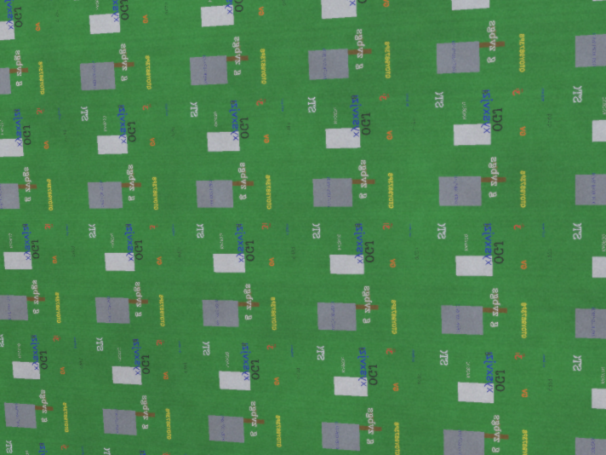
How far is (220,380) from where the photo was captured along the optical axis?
0.444 meters

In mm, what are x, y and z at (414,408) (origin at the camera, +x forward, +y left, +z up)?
(419, -51, -82)

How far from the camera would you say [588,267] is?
15.32 inches

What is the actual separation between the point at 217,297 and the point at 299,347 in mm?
46

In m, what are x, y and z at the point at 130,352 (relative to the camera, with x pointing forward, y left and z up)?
(0.455, 0.085, -0.062)

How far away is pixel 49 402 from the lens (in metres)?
0.472

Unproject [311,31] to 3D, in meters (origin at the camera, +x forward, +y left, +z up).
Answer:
(0.409, -0.004, 0.087)

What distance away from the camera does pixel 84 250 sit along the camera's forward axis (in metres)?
0.455

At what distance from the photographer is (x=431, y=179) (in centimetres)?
40.3

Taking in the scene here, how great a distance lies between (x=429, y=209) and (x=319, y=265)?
0.057 metres

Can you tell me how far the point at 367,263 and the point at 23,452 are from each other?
21.3cm

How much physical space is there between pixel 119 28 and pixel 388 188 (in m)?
0.149

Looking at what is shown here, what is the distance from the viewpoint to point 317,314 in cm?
42.6

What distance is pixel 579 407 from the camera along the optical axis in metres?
0.398

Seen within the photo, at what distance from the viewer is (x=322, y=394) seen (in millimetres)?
430

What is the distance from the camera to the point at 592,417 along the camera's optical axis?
0.397 meters
